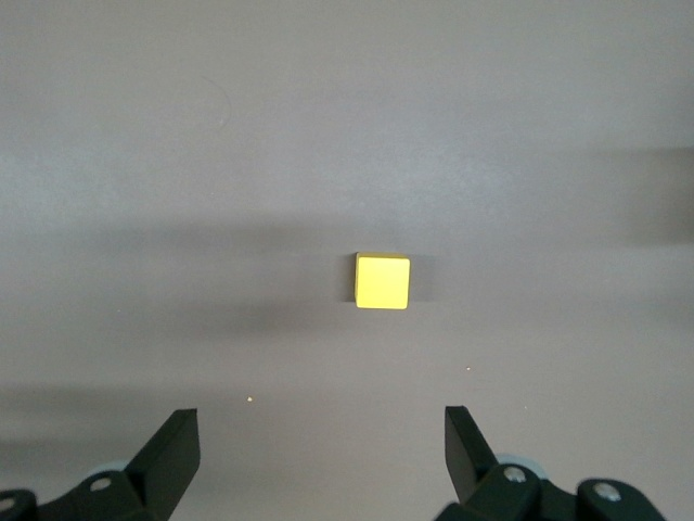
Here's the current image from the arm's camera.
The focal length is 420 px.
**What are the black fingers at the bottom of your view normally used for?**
Gripping objects

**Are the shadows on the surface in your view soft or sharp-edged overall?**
Mostly soft

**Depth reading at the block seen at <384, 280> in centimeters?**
Approximately 40.5 centimetres

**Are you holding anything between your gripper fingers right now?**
No

